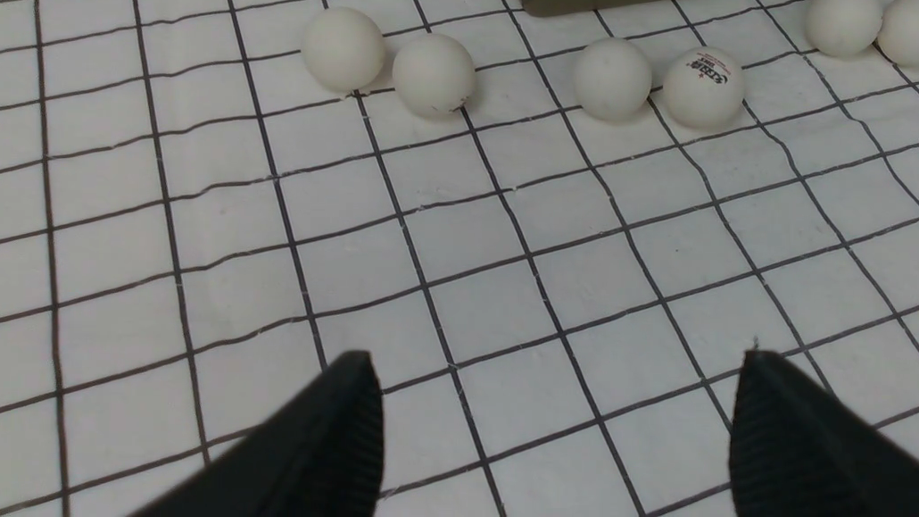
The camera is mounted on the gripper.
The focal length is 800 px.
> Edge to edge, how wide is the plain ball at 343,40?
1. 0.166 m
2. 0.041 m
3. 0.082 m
2
